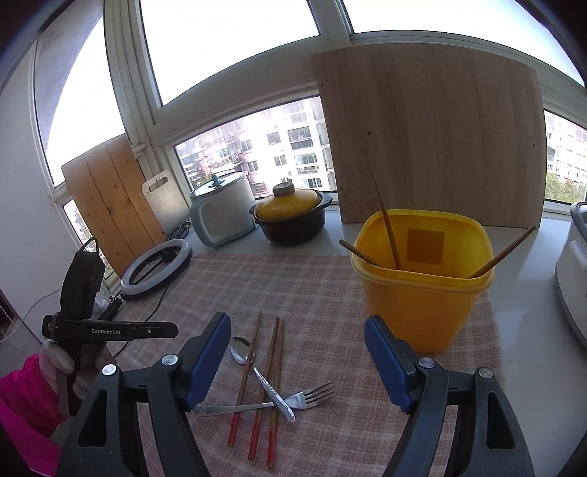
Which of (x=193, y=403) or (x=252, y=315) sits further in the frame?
(x=252, y=315)

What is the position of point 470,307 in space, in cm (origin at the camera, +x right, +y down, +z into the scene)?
(16.2, 4.9, 15.8)

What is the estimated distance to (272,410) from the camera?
222mm

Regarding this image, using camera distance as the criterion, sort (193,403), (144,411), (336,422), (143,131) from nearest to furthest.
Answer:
(193,403) → (336,422) → (144,411) → (143,131)

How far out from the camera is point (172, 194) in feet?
2.425

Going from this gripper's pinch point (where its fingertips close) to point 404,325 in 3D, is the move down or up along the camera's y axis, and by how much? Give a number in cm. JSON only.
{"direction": "down", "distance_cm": 3.7}

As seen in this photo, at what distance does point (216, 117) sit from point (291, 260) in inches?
18.46

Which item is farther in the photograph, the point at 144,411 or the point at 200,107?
the point at 200,107

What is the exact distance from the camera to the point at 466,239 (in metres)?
0.206

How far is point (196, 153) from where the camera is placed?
69.7 centimetres

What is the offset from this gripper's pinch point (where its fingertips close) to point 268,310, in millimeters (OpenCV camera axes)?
(-46, 56, 236)

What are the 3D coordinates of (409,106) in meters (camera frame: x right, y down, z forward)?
(0.226, -0.293, 0.334)

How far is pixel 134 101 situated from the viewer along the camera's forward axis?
0.510 m

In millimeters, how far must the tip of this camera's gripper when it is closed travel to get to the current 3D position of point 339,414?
169

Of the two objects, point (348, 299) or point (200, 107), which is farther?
point (200, 107)

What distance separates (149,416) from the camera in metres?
0.224

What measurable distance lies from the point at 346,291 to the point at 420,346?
0.516ft

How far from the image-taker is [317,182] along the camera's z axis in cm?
63.9

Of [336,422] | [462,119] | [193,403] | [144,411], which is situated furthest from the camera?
[462,119]

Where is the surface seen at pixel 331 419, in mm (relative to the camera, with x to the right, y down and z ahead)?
(40, 185, 201)

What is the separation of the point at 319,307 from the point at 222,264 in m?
0.274

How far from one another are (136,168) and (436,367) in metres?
0.862

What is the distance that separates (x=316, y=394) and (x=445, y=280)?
0.192m

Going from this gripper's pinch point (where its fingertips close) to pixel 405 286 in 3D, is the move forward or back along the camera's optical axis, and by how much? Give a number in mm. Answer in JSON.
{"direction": "forward", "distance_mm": 37}

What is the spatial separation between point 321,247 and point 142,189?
0.632 m

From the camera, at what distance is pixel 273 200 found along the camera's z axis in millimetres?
483

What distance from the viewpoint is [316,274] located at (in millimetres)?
407
